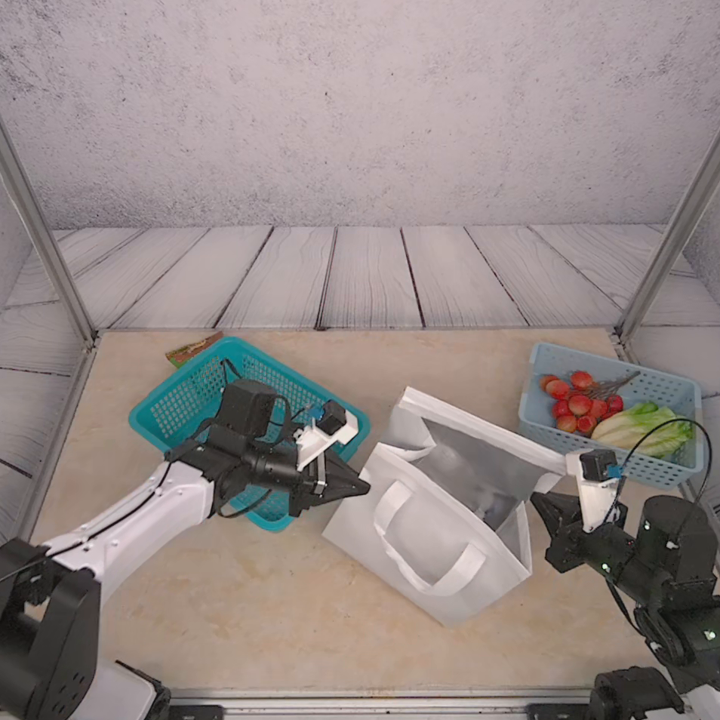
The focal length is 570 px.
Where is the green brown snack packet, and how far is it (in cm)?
(176, 356), 117.5 cm
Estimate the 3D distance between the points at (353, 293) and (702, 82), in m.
0.674
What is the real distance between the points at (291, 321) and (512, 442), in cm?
67.1
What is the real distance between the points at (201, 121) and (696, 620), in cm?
93.6
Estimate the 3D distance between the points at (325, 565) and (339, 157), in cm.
67.7
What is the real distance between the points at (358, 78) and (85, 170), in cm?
49.3
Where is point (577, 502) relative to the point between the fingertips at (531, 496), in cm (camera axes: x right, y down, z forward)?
1.6, -1.7, -10.4
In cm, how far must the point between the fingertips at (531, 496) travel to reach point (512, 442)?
10.7
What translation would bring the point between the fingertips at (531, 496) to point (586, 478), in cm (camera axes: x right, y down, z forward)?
2.4, -4.6, -10.9
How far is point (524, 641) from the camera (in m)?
0.830
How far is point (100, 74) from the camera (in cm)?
87.4
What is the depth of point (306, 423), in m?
0.693
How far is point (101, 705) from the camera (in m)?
0.556
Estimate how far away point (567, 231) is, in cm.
109.1
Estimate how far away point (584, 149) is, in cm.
96.7
